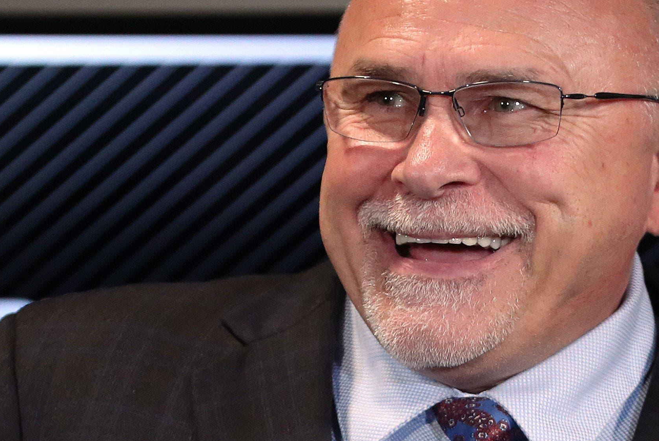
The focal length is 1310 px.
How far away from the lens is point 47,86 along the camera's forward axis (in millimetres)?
2358

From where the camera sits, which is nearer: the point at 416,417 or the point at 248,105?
the point at 416,417

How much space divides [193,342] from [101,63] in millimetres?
872

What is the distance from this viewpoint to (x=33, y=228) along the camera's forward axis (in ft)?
7.75

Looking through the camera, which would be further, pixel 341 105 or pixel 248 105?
pixel 248 105

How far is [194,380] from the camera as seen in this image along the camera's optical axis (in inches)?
62.4

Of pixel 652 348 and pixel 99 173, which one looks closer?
pixel 652 348

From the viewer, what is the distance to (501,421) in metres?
1.51

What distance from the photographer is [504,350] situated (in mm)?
1507

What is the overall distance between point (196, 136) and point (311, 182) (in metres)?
0.22

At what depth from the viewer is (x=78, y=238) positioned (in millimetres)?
2361

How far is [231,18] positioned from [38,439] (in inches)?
41.4

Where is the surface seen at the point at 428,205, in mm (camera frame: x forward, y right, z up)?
(1478, 111, 17)

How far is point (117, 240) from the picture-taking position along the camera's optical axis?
2367 mm

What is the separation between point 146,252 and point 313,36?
49cm

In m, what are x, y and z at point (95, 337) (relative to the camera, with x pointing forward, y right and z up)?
(1.65, -0.30, -0.15)

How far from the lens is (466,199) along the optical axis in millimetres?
1476

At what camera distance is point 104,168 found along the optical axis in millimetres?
2358

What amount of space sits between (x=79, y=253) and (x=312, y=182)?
1.45ft

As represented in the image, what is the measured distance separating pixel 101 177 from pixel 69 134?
0.31ft

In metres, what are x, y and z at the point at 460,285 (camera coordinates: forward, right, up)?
(1.47, 0.15, -0.07)
